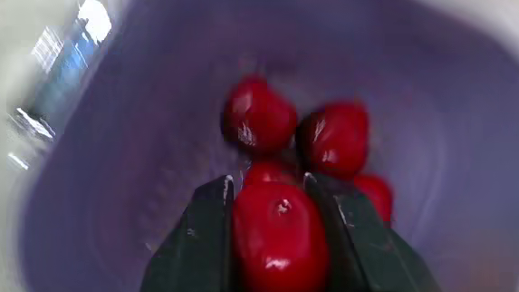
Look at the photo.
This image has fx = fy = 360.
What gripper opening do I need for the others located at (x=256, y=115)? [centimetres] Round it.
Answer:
3 centimetres
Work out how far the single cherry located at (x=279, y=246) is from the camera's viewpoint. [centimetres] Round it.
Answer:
7 centimetres
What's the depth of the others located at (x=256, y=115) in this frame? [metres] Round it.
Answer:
0.14 metres
